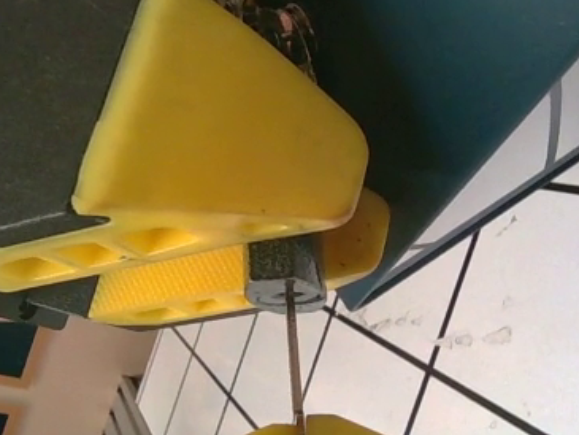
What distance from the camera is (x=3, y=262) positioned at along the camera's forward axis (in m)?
0.086

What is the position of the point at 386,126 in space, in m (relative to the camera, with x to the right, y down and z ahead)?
(0.016, -0.015, 0.106)

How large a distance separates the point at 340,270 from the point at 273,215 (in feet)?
0.106

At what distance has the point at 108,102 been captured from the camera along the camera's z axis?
7.9 cm

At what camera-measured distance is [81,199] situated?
76mm

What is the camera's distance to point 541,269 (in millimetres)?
270

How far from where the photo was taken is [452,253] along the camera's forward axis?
0.321 meters

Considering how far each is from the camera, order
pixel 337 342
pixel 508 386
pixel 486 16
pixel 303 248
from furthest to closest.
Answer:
pixel 337 342, pixel 508 386, pixel 303 248, pixel 486 16

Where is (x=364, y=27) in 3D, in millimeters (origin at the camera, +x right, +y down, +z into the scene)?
(11, -29, 96)

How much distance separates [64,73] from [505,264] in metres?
0.246

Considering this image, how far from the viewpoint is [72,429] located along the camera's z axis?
28.71 inches

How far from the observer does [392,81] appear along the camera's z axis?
0.321 ft

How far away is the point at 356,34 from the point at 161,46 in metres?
0.033

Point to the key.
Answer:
(294, 367)

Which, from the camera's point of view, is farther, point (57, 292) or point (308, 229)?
point (57, 292)

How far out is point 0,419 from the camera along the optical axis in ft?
2.269

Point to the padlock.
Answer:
[287, 267]

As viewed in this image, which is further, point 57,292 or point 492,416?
point 492,416

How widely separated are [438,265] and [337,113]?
25.0cm
